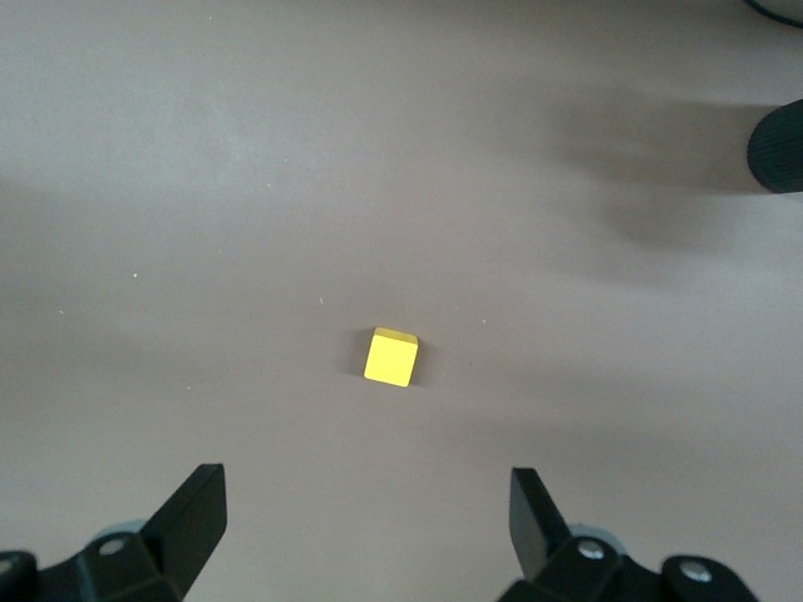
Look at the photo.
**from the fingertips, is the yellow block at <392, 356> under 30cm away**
no

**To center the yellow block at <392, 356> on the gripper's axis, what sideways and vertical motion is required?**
0.1cm right, then 4.2cm down

